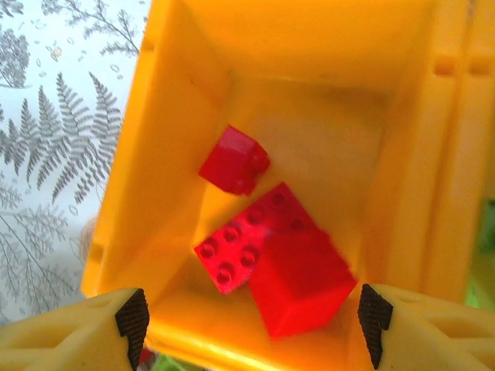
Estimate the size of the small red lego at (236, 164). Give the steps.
Physical size ≈ 3.1 cm
Edges: (220, 188), (253, 139)
Size in the image = √((253 - 220)² + (188 - 139)²) = 59 px
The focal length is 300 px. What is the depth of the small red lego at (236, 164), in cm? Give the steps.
Depth = focal length · physical size / size in the image = 300 · 3.1 / 59 = 15.8 cm
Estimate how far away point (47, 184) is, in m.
0.228
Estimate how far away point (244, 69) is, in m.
0.188
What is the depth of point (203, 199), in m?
0.194
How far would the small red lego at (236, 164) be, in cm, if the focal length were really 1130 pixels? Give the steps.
Depth = focal length · physical size / size in the image = 1130 · 3.1 / 59 = 59.4 cm
